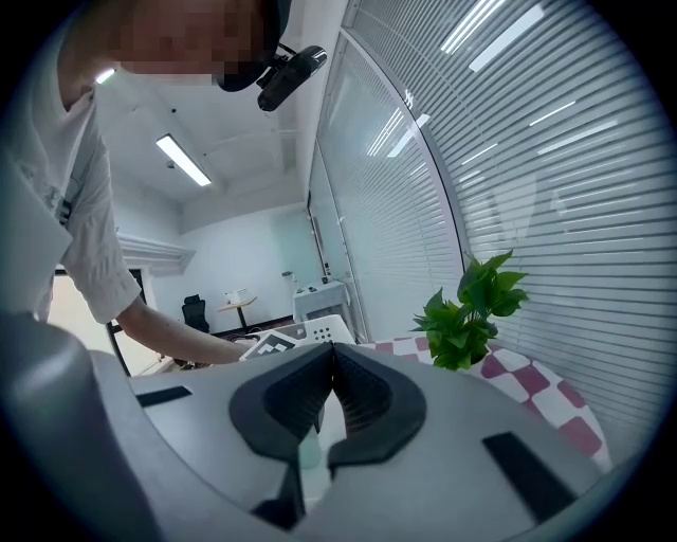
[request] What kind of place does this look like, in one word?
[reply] Office
[request] Report the point-to-point distance between point (231, 227) and the plant at (471, 311).
[reply] 3.99 m
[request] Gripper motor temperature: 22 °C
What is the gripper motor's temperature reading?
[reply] The gripper motor's temperature reads 22 °C.
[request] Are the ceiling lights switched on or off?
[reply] switched on
[request] Which is further into the scene, point (219, 276) or the plant at (471, 311)?
[reply] Point (219, 276)
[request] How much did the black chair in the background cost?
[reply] Can't tell from the photo
